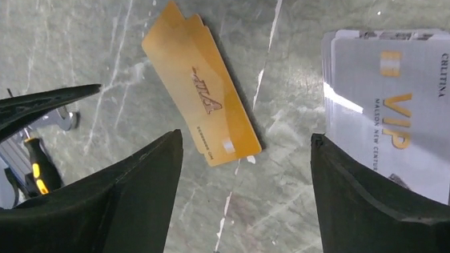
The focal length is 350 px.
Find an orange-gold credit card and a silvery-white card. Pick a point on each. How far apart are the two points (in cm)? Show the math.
Orange-gold credit card: at (179, 45), depth ≈ 23.5 cm
Silvery-white card: at (396, 76), depth ≈ 15.2 cm
Offset across the image ≈ 11.7 cm
Depth offset = 23.5 - 15.2 = 8.3 cm
Distance = √(offset across the image² + depth offset²) = √(11.7² + 8.3²) = 14.3 cm
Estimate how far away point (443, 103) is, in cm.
14.4
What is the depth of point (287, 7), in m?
0.181
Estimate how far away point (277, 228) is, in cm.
22.9
